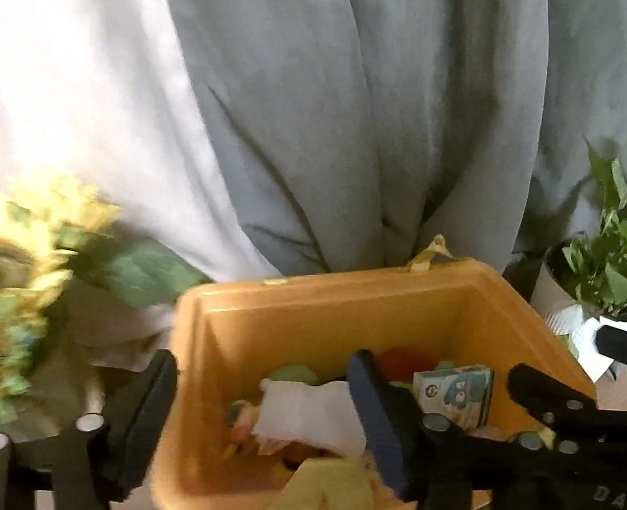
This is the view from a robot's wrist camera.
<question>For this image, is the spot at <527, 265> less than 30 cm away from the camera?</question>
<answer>no</answer>
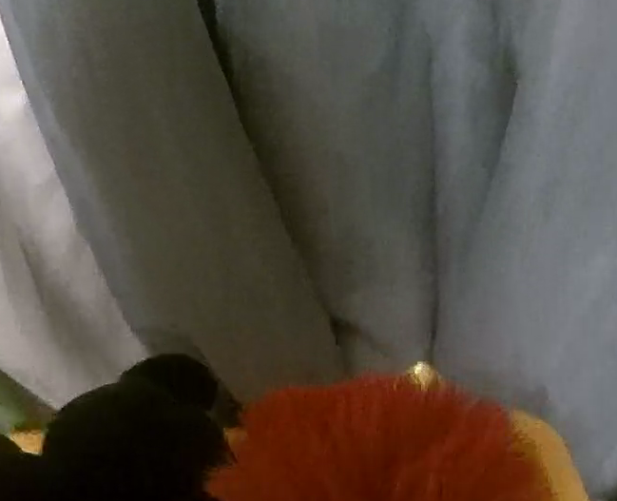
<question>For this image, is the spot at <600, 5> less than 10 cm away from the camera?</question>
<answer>no</answer>
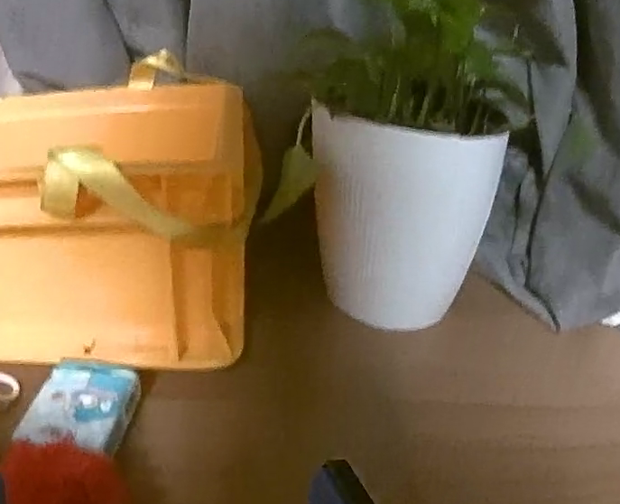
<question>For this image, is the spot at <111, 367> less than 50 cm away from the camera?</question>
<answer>yes</answer>
